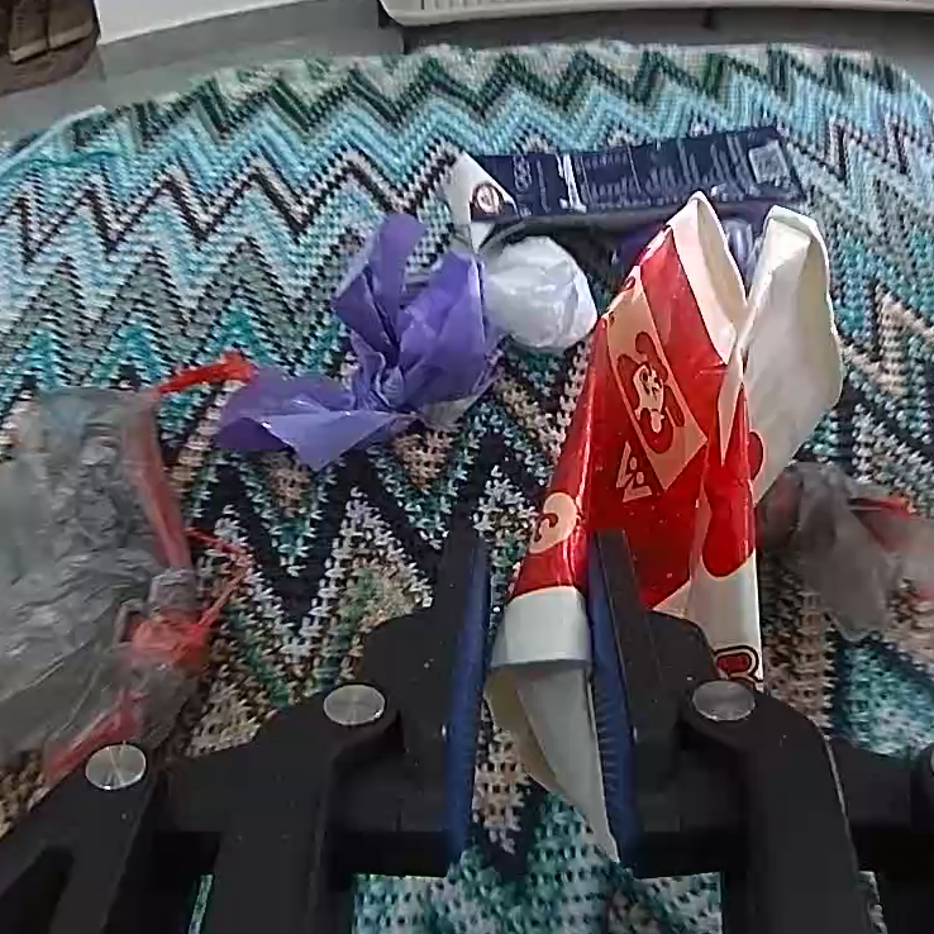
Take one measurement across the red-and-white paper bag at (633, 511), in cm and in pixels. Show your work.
True size ≈ 3.6 cm
Opposite edges: (550, 486), (755, 549)
Size in pixels = √((755 − 550)² + (549 − 486)²) = 214 px
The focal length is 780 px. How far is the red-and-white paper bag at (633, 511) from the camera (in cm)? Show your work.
Distance = focal length × true size ÷ size in pixels = 780 × 3.6 ÷ 214 = 13.1 cm
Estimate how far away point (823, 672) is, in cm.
19.4
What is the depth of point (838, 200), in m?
0.352
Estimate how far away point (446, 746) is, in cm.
7.3
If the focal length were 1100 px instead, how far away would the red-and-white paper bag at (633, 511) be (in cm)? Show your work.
Distance = focal length × true size ÷ size in pixels = 1100 × 3.6 ÷ 214 = 18.5 cm
